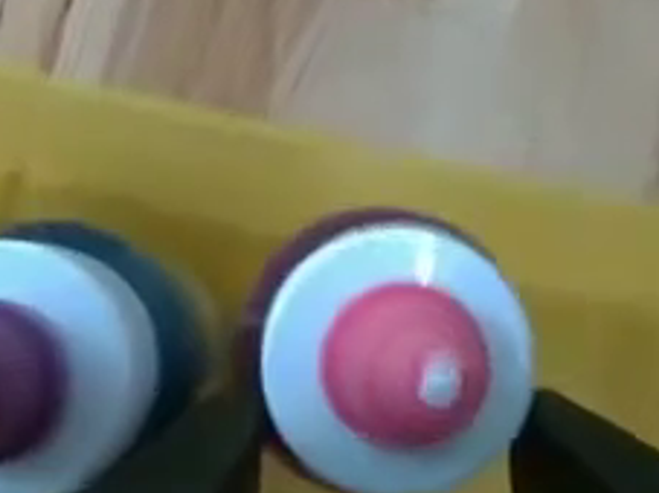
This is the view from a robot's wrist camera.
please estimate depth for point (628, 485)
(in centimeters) about 7.9 centimetres
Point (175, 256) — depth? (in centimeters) about 18.7 centimetres
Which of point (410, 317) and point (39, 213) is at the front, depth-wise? point (410, 317)
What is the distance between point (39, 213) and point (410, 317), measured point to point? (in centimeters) about 12.0 centimetres
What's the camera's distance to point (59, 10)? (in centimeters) about 19.0 centimetres
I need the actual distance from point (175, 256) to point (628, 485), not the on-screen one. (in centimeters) about 12.2 centimetres
